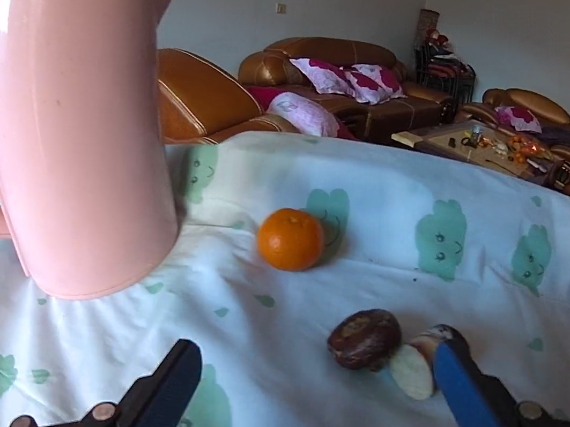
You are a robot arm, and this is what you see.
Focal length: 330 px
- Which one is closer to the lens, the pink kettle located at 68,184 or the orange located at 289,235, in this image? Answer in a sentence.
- For the pink kettle located at 68,184 versus the orange located at 289,235, closer to the camera is the pink kettle.
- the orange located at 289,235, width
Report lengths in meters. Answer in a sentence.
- Width-wise, the orange located at 289,235 comes in at 0.045 m.
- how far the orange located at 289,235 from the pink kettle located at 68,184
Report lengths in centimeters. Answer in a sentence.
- Measured point to point, the orange located at 289,235 and the pink kettle located at 68,184 are 14.5 cm apart.
